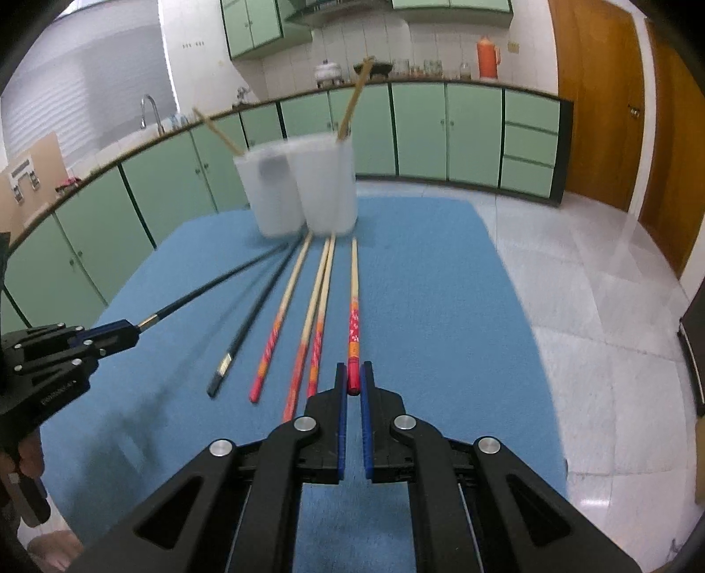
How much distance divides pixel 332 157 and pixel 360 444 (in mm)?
280

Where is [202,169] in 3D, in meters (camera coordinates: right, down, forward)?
(-0.931, -0.740, 1.400)

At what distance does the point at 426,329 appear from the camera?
218 millimetres

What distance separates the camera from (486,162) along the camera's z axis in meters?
1.515

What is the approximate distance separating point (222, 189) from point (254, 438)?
5.925 ft

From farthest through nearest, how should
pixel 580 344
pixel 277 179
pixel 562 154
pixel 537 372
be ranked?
pixel 562 154 > pixel 580 344 > pixel 277 179 > pixel 537 372

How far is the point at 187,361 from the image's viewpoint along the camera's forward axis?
218 mm

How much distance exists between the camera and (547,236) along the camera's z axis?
119.2 cm

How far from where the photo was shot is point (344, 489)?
0.421 feet

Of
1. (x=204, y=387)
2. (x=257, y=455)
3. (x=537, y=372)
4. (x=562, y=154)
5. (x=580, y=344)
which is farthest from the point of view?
(x=562, y=154)

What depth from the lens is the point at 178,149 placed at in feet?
3.941

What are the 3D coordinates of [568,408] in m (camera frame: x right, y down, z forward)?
(0.630, 0.345, 0.542)

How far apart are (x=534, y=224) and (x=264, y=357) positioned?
1.628 meters

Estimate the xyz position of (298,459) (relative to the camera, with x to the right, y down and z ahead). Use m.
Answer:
(-0.014, 0.046, 0.060)

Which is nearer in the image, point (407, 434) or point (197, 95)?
point (407, 434)

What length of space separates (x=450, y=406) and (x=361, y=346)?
85 mm

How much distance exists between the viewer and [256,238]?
1.254 feet

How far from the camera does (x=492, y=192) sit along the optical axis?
1.632 metres

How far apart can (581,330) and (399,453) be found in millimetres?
1074

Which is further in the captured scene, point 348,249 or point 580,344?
point 580,344

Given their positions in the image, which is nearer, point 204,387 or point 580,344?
point 204,387

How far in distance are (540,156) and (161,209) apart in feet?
7.623

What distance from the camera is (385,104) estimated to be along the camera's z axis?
5.093ft
